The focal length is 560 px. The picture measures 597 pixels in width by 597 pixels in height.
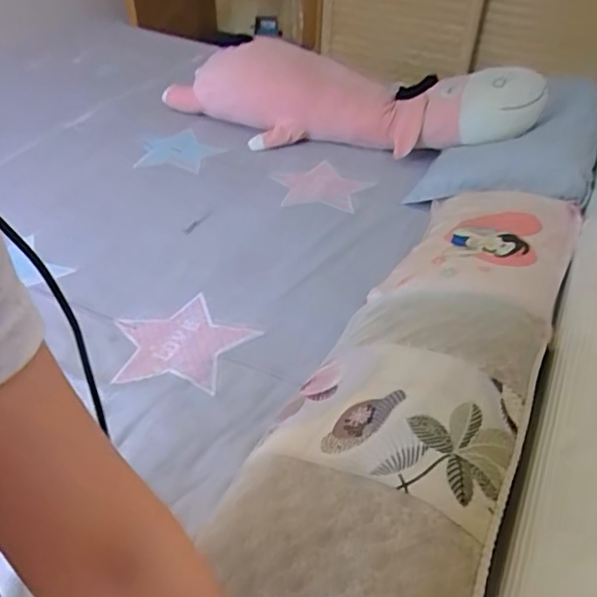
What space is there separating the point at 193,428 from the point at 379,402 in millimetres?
360

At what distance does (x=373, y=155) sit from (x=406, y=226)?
0.905 ft

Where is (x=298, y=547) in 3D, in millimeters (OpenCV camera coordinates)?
(0, 268, 604)

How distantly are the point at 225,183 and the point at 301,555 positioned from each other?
3.170 feet

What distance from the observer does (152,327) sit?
101.5cm

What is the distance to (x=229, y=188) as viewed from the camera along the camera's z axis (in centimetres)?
136.1

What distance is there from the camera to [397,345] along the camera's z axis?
2.664 ft

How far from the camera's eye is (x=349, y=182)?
1.292 meters

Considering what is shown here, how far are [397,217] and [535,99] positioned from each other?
14.34 inches

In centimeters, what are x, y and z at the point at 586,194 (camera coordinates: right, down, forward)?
(58.1, -21.1, 113.0)

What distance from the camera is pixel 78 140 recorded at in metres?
1.626

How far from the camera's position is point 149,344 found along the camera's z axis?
3.249ft

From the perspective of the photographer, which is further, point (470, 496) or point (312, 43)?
point (312, 43)

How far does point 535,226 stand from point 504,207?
0.260ft

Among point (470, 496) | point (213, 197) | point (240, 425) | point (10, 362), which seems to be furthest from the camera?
point (213, 197)

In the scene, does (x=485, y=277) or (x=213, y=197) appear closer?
(x=485, y=277)

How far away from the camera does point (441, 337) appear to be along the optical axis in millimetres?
794

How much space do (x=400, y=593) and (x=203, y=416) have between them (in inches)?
18.77

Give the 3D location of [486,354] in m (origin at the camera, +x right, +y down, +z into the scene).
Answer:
(0.261, 0.078, 0.776)

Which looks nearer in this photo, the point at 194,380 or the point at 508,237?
the point at 194,380

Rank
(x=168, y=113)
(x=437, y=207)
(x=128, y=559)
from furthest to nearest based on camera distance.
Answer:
(x=168, y=113) > (x=437, y=207) > (x=128, y=559)

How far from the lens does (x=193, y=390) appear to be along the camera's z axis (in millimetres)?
945

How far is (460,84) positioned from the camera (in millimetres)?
1184
